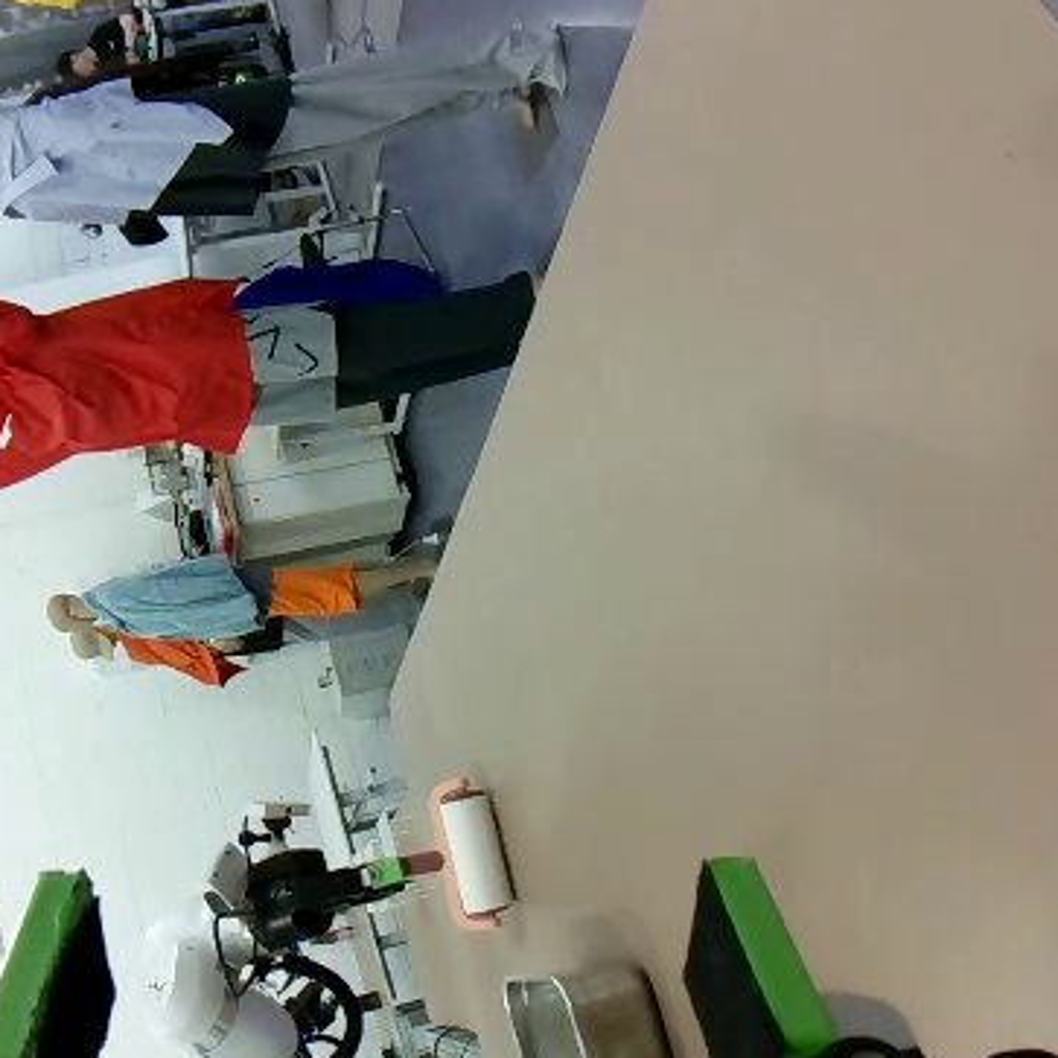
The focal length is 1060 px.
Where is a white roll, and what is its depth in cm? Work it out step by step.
Position in the image: (473, 835)
Endpoints: (462, 799), (490, 909)
Size in the image = sqrt((490 - 462)**2 + (909 - 799)**2) = 114 px
Real size ~ 10.0 cm
Depth = focal length * real size / size in the image = 1060 * 10.0 / 114 = 93.0 cm
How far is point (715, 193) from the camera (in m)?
0.37
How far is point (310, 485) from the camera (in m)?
4.31
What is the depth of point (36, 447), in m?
2.35
